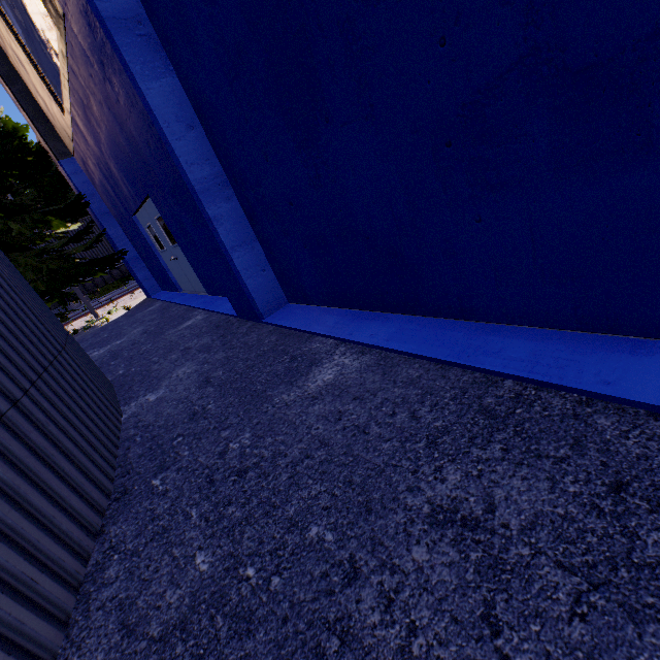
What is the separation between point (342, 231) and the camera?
10.4 feet

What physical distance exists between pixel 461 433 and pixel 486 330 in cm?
97

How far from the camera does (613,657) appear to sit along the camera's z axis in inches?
37.3

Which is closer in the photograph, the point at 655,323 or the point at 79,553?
the point at 655,323

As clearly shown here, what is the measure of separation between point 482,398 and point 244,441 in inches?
66.9

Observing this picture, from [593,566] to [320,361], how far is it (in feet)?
7.53

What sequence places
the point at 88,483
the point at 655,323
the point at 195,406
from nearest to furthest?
1. the point at 655,323
2. the point at 88,483
3. the point at 195,406

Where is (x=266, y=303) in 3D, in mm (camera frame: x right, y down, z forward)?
(-913, -379, 4750)

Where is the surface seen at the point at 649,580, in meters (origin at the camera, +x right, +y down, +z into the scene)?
(1.02, 0.80, 1.05)

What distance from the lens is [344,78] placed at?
2268 mm

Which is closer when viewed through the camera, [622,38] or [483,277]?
[622,38]

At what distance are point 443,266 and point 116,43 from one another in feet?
13.3

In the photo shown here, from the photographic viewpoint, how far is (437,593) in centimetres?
123

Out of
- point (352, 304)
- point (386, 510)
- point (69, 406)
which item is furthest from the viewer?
point (352, 304)

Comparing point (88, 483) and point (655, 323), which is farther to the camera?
point (88, 483)

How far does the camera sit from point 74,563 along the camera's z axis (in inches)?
77.3

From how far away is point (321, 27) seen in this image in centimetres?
219

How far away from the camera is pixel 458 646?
109 centimetres

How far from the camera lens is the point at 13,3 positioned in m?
7.05

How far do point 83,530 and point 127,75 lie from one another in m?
4.30

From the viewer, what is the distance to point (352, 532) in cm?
157

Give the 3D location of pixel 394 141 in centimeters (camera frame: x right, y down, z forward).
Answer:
(44, -129, 226)

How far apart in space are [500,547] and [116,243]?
14050mm
